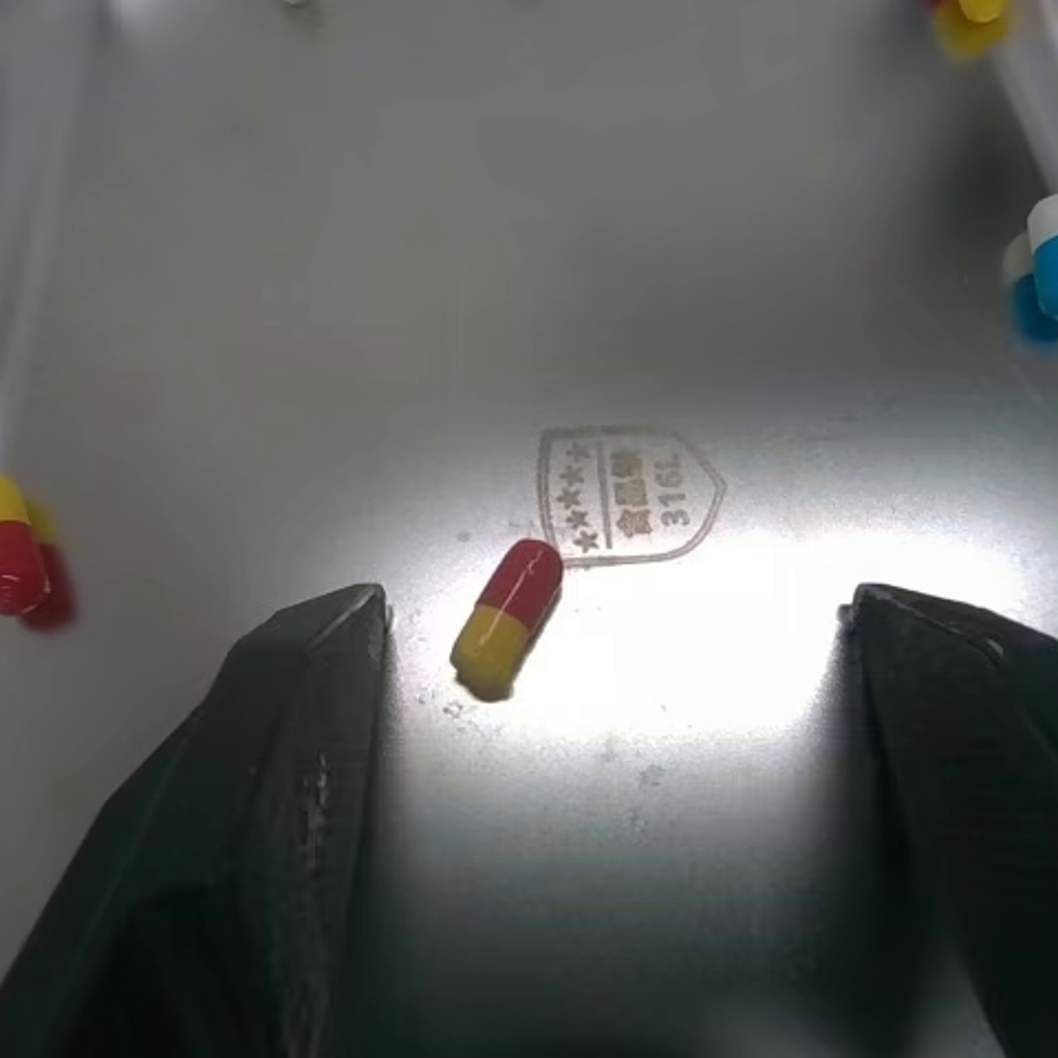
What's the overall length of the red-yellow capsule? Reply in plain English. around 0.020 metres
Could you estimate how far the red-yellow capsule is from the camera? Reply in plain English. Roughly 0.102 metres.
